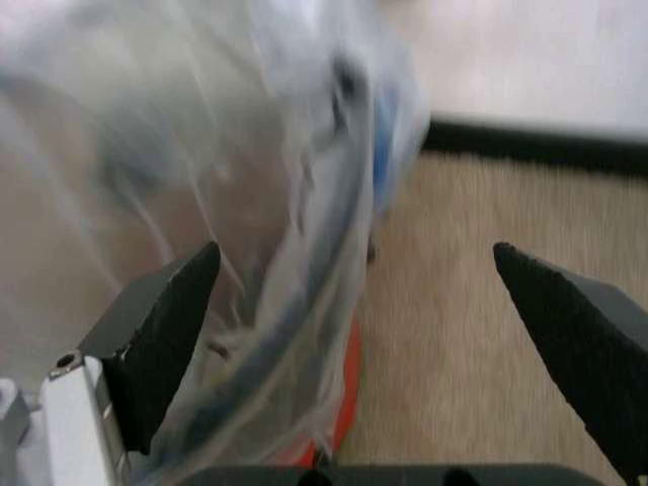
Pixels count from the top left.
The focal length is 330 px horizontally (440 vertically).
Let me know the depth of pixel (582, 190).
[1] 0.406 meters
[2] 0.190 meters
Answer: [1]
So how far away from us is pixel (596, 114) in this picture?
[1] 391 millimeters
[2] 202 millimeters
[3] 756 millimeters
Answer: [1]
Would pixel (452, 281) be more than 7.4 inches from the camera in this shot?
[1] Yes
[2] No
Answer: [1]
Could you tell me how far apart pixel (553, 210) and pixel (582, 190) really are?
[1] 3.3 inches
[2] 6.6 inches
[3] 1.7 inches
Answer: [3]
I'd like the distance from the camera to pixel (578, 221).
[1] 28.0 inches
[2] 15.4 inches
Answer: [2]
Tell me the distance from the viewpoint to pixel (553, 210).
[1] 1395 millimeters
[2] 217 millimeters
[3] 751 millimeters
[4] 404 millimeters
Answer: [4]
